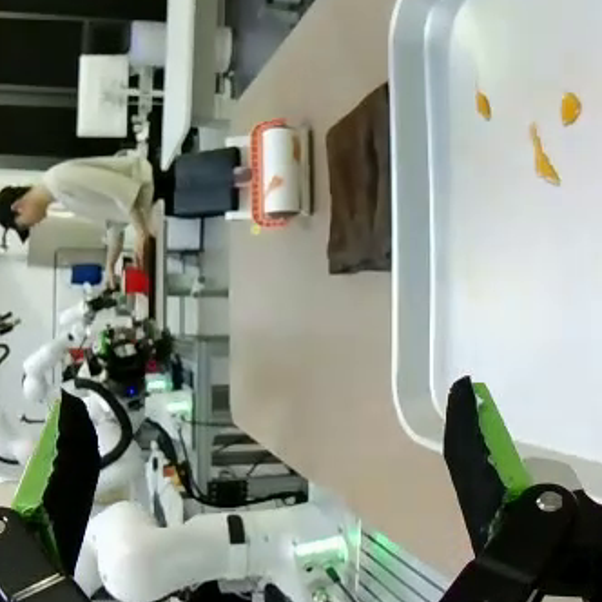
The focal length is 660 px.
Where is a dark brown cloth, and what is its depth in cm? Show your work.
Location: (358, 138)
Endpoints: (357, 106), (360, 271)
Span in pixels = sqrt((360 - 357)^2 + (271 - 106)^2) = 165 px
True span ≈ 16.3 cm
Distance = focal length * true span / span in pixels = 660 * 16.3 / 165 = 65.2 cm
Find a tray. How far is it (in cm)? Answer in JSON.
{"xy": [572, 292], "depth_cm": 34.3}
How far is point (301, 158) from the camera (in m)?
0.80
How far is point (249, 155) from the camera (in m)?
0.84
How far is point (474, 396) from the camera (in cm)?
11.8
